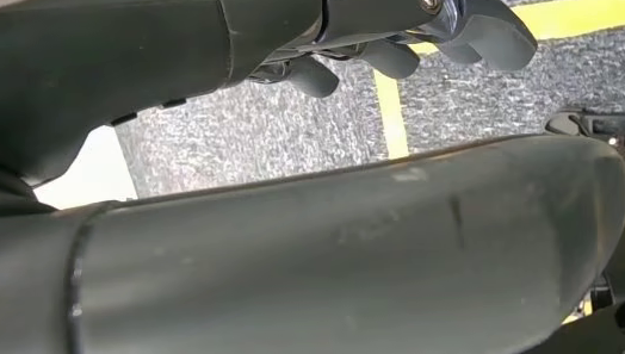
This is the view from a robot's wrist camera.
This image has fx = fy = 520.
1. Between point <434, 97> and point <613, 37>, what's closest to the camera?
Point <613, 37> is the nearer one.
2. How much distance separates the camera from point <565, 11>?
That's 51.1 centimetres.
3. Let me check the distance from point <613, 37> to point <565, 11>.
~5.7 centimetres
